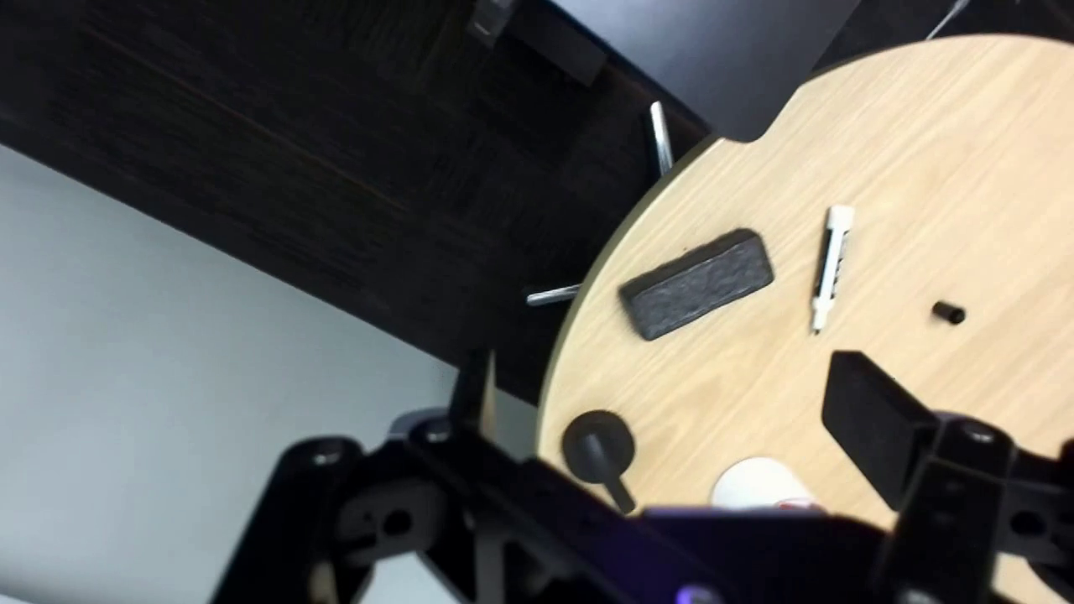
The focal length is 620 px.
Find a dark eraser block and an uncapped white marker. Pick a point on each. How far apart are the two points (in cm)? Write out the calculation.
Dark eraser block: pixel (701, 286), depth ≈ 52.0 cm
Uncapped white marker: pixel (830, 261), depth ≈ 54.2 cm
Gap across the image ≈ 12.2 cm
Depth gap = 54.2 − 52.0 = 2.2 cm
Distance = √(gap across the image² + depth gap²) = √(12.2² + 2.2²) = 12.4 cm
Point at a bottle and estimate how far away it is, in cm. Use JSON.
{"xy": [754, 483], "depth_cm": 59.3}
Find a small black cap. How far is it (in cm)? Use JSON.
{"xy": [948, 312], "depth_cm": 57.7}
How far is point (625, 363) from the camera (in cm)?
56.6
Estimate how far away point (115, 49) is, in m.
1.094
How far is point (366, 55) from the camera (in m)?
1.150
